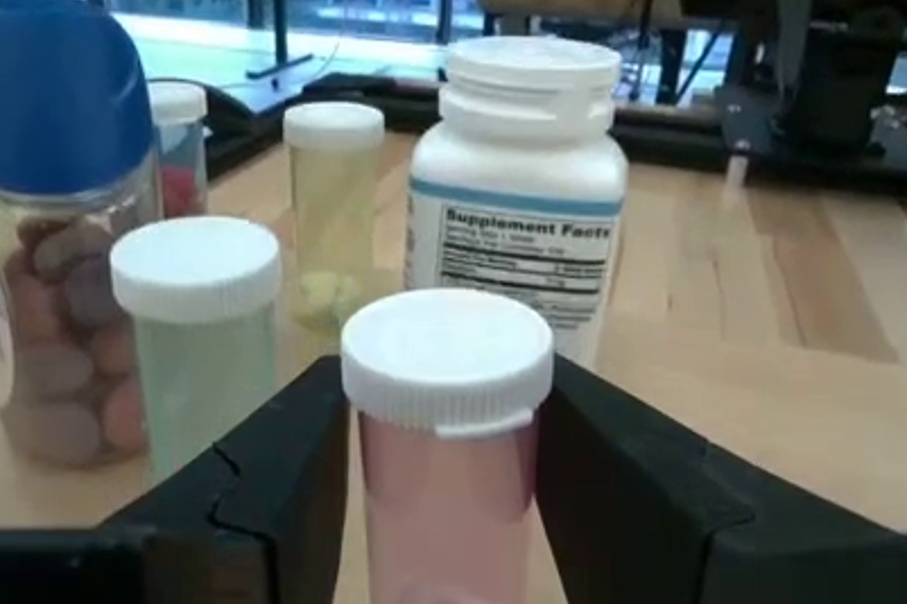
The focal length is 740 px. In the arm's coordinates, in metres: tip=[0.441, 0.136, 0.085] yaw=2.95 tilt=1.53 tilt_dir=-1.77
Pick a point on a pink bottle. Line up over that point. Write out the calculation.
Pink bottle: pixel (444, 455)
Spot straight below the gripper: (432, 386)
Gap right in the picture ≈ -0.002 m
Gap up in the picture ≈ -0.024 m
Picture right, in the arm's axes = (cos(yaw), sin(yaw)) = (cos(2.95), sin(2.95)) = (-0.982, 0.190)
Picture up, in the arm's axes = (-sin(yaw), cos(yaw)) = (-0.190, -0.982)
Move = gap right × picture right + gap up × picture up = -0.002 × (-0.982, 0.190) + (-0.024) × (-0.190, -0.982) = (0.007, 0.023) m
New position = tip + move = (0.441, 0.136) + (0.007, 0.023) = (0.448, 0.159) m
Length of the move = √(0.007² + 0.023²) = 0.024 m
Lined up already (within 0.02 m)? 0.024 ≥ 0.02, so no
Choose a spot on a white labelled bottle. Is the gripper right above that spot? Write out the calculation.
White labelled bottle: pixel (516, 184)
Spot straight below the gripper: (432, 386)
Gap right in the picture ≈ 0.022 m
Gap up in the picture ≈ 0.059 m
Picture right, in the arm's axes = (cos(yaw), sin(yaw)) = (cos(2.95), sin(2.95)) = (-0.982, 0.190)
Picture up, in the arm's axes = (-sin(yaw), cos(yaw)) = (-0.190, -0.982)
Move = gap right × picture right + gap up × picture up = 0.022 × (-0.982, 0.190) + 0.059 × (-0.190, -0.982) = (-0.033, -0.054) m
New position = tip + move = (0.441, 0.136) + (-0.033, -0.054) = (0.408, 0.082) m
Length of the move = √((-0.033)² + (-0.054)²) = 0.063 m
Lined up (within 0.02 m)? 0.063 ≥ 0.02, so no
